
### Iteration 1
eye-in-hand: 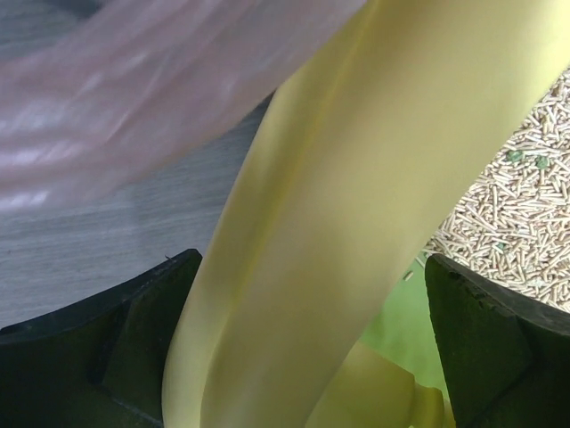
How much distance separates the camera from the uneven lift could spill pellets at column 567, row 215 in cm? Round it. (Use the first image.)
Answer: By my estimate, the uneven lift could spill pellets at column 567, row 215 is 16 cm from the camera.
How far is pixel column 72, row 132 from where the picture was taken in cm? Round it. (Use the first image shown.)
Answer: The distance between the lens and pixel column 72, row 132 is 18 cm.

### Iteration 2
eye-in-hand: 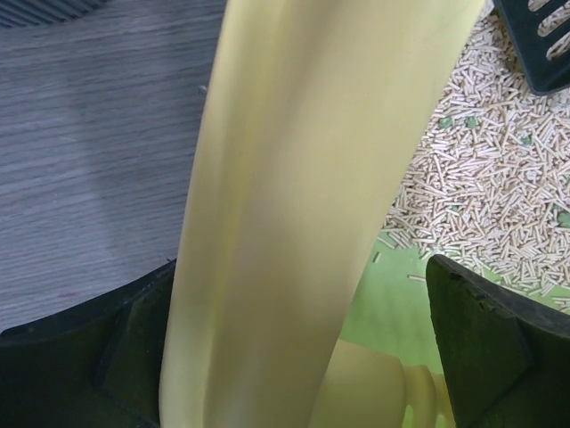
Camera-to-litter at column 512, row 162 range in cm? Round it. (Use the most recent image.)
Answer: By my estimate, the litter at column 512, row 162 is 16 cm from the camera.
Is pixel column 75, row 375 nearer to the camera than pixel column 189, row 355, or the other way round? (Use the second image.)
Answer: In the depth comparison of pixel column 189, row 355 and pixel column 75, row 375, the closer one is pixel column 75, row 375.

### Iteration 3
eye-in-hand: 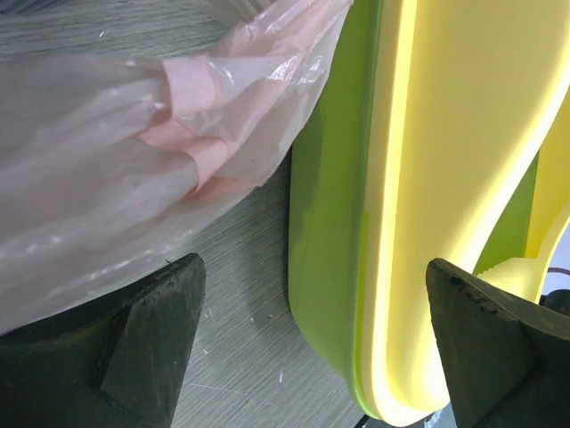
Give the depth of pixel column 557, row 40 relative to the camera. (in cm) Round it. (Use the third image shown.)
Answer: By my estimate, pixel column 557, row 40 is 14 cm from the camera.
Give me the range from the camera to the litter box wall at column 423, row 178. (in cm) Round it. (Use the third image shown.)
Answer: The estimated depth of the litter box wall at column 423, row 178 from the camera is 17 cm.
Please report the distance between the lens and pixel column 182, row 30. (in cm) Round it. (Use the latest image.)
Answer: Pixel column 182, row 30 lies at roughly 19 cm from the camera.
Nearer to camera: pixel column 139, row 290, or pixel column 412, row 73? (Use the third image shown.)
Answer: Of the two, pixel column 139, row 290 and pixel column 412, row 73, the one nearest the camera is pixel column 139, row 290.
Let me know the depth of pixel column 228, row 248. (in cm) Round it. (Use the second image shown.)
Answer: Pixel column 228, row 248 sits 9 cm from the camera.
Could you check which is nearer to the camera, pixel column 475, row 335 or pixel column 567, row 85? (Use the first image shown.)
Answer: Out of pixel column 475, row 335 and pixel column 567, row 85, closest to the camera is pixel column 475, row 335.
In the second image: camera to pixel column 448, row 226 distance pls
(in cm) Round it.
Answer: The depth of pixel column 448, row 226 is 17 cm.
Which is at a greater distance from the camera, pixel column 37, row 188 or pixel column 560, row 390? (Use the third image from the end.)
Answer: Measured from the camera, the farther of pixel column 37, row 188 and pixel column 560, row 390 is pixel column 37, row 188.
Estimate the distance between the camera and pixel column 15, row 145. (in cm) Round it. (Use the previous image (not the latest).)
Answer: Looking through the camera, pixel column 15, row 145 is about 17 cm away.
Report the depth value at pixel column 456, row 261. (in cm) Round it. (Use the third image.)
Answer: The camera sees pixel column 456, row 261 at a depth of 17 cm.
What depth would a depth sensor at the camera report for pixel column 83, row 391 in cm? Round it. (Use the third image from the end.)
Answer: The z-distance from the camera to pixel column 83, row 391 is 8 cm.
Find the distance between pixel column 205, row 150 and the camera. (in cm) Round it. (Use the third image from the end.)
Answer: Pixel column 205, row 150 sits 17 cm from the camera.
